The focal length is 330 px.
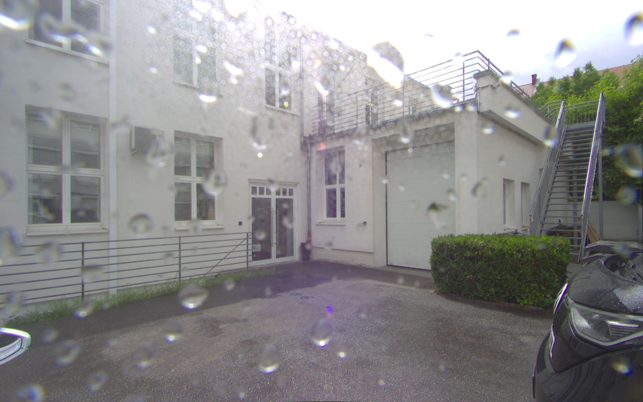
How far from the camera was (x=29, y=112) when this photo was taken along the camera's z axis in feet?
22.0

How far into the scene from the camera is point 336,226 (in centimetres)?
1061

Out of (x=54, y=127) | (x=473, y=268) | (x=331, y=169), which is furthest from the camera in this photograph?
(x=331, y=169)

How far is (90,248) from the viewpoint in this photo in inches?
278

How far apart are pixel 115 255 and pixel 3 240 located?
73.0 inches

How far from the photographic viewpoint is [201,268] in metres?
8.78

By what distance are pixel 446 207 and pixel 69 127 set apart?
29.9ft

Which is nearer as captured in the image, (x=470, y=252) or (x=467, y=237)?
(x=470, y=252)

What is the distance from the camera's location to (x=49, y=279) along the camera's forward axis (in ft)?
21.6

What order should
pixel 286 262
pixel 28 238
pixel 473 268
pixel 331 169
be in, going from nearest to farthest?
pixel 473 268 → pixel 28 238 → pixel 286 262 → pixel 331 169

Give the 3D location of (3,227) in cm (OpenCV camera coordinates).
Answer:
(-591, 36, 610)

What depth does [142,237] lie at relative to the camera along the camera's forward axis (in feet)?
25.6

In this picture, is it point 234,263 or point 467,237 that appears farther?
point 234,263

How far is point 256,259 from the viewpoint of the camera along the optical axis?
10160 millimetres

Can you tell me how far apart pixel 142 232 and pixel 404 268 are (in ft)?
22.9

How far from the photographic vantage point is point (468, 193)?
764 centimetres

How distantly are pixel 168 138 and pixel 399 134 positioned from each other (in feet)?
19.7

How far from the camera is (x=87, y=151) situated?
29.6ft

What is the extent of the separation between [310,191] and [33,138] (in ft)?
24.1

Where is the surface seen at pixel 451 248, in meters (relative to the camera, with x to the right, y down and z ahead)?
(2.33, 0.70, 5.89)

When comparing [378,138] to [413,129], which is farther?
[378,138]

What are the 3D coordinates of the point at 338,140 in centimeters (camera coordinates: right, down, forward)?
(52, -204, 1051)

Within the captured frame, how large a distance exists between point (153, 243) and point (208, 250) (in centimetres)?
143
